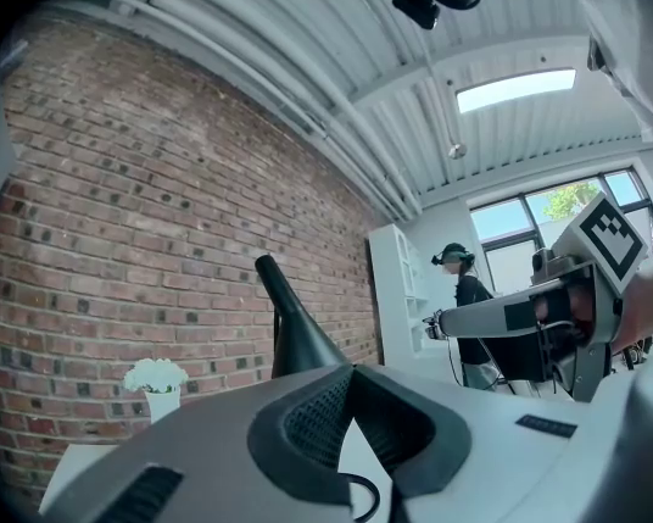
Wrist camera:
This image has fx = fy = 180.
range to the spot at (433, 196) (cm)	249
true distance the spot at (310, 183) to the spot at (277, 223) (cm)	50
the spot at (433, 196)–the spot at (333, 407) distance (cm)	310
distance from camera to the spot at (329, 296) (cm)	114
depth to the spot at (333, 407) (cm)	8
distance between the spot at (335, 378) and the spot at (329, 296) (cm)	106
